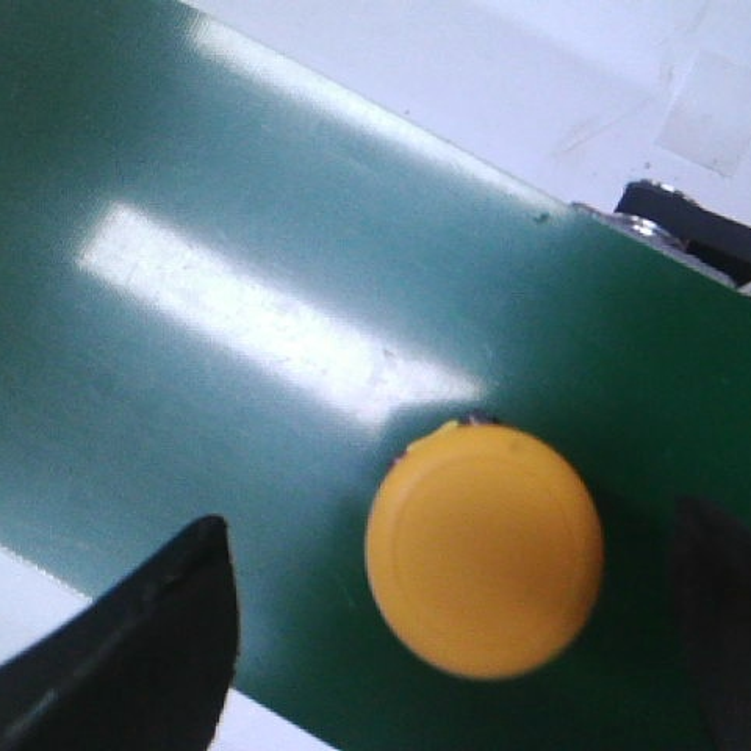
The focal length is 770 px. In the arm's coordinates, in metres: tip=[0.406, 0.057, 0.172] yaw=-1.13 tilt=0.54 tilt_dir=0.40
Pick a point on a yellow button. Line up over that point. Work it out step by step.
Yellow button: pixel (482, 532)
Going straight down, the gripper lands at: (459, 554)
Gap right in the image ≈ 0.005 m
Gap up in the image ≈ 0.003 m
Image right, in the arm's axes = (cos(yaw), sin(yaw)) = (cos(-1.13), sin(-1.13)) = (0.427, -0.904)
Image up, in the arm's axes = (-sin(yaw), cos(yaw)) = (0.904, 0.427)
Move = gap right * image right + gap up * image up = 0.005 * (0.427, -0.904) + 0.003 * (0.904, 0.427) = (0.005, -0.003) m
New position = tip + move = (0.406, 0.057) + (0.005, -0.003) = (0.411, 0.054) m
Length of the move = sqrt(0.005^2 + (-0.003)^2) = 0.006 m
Lined up before the move (within 0.02 m)? 0.006 < 0.02, so yes
